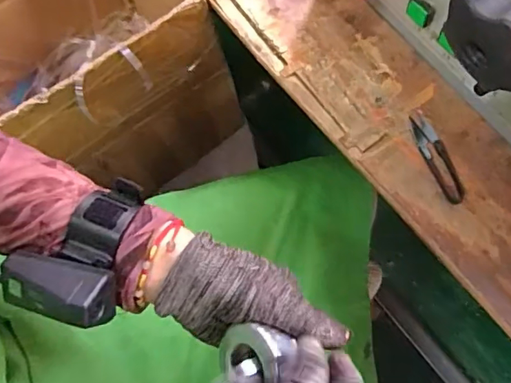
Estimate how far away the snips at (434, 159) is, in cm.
49.9
